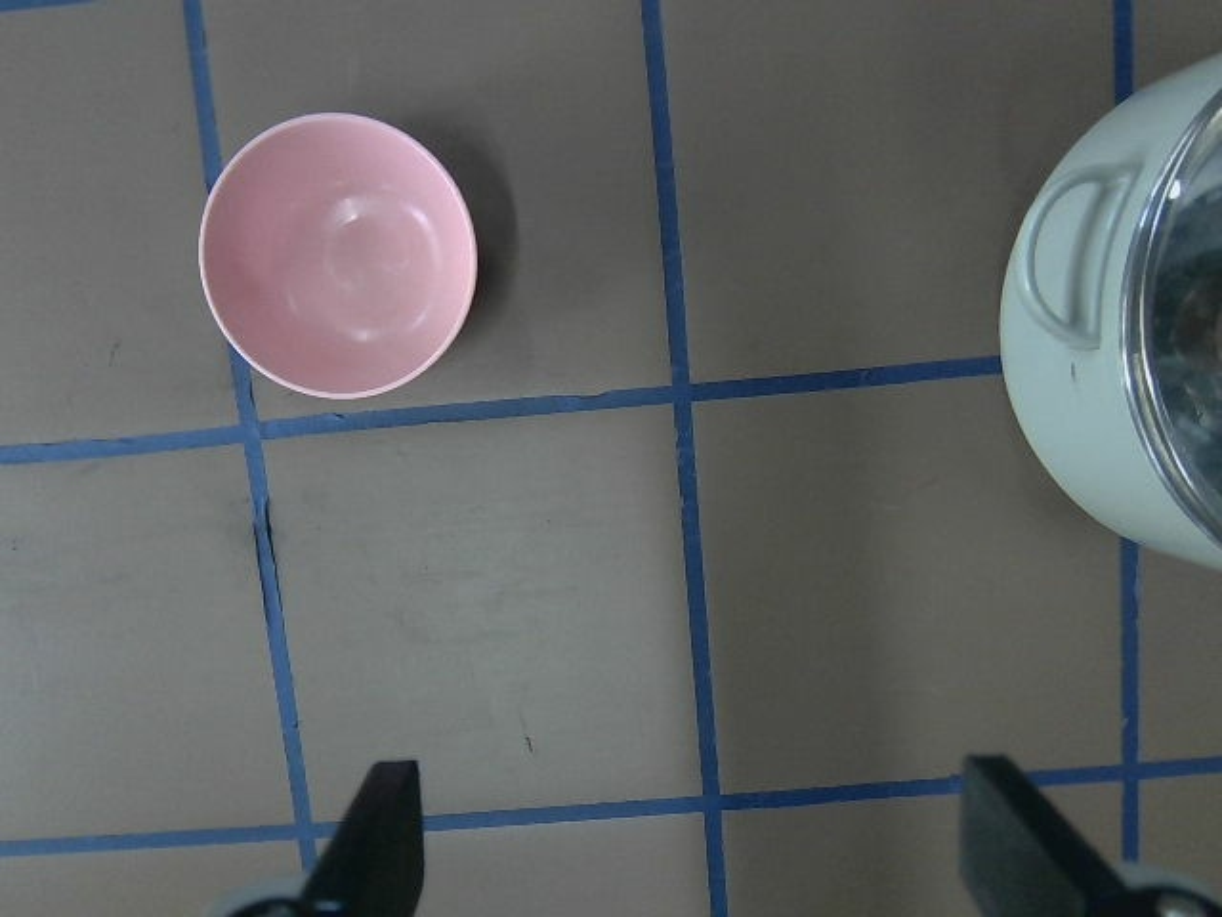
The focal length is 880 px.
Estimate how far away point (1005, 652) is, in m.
0.496
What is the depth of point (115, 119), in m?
0.475
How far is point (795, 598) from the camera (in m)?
0.496
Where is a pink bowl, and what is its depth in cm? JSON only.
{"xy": [337, 237], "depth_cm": 47.1}
